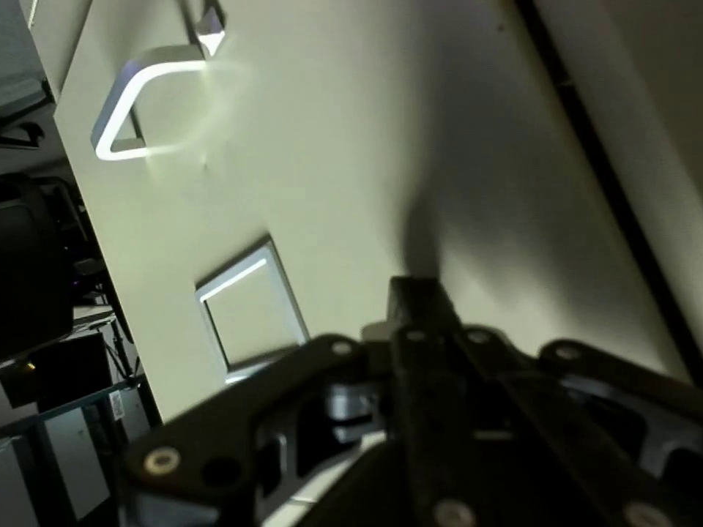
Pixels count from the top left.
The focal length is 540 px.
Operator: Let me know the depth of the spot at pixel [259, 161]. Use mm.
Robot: That's 272 millimetres.
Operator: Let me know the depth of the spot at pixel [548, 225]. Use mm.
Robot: That's 172 millimetres.
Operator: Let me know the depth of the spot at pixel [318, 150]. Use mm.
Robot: That's 237 millimetres.
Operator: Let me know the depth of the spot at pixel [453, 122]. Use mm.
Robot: That's 186 millimetres.
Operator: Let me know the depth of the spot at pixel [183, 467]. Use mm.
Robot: That's 82 millimetres.
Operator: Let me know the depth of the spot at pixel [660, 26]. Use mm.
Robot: That's 146 millimetres.
